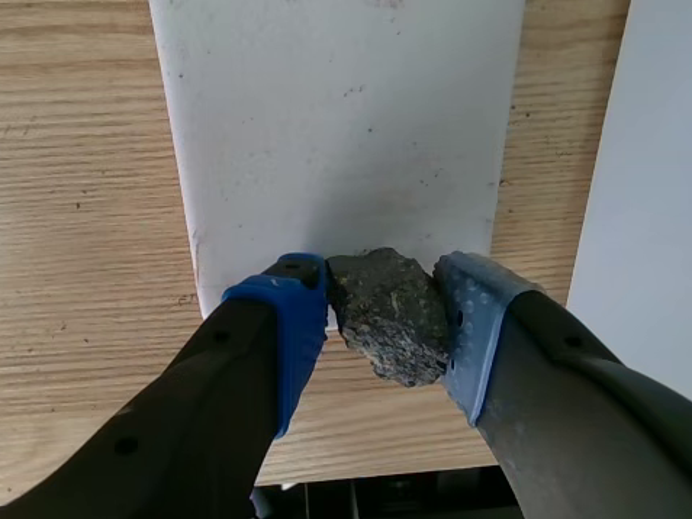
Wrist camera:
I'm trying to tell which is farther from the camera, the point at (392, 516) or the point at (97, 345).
point at (392, 516)
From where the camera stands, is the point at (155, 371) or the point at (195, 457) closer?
point at (195, 457)
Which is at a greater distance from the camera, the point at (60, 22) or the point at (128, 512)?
point at (60, 22)
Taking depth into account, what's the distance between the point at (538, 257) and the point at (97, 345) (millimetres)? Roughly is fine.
107
